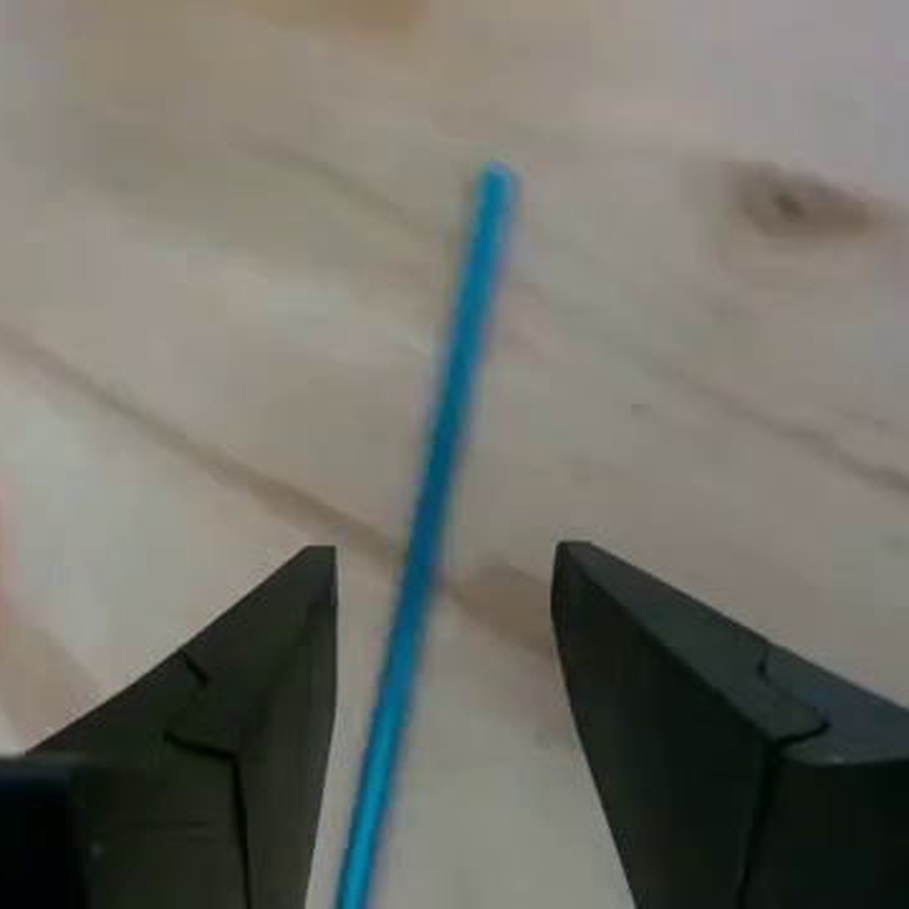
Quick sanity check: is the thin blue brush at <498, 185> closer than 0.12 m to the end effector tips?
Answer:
Yes.
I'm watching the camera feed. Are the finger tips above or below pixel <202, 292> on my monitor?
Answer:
Below.
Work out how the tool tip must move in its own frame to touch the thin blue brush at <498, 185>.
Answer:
0.007 m to the right; 0.049 m up; 0.040 m forward.
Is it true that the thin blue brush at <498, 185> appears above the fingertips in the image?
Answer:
Yes.
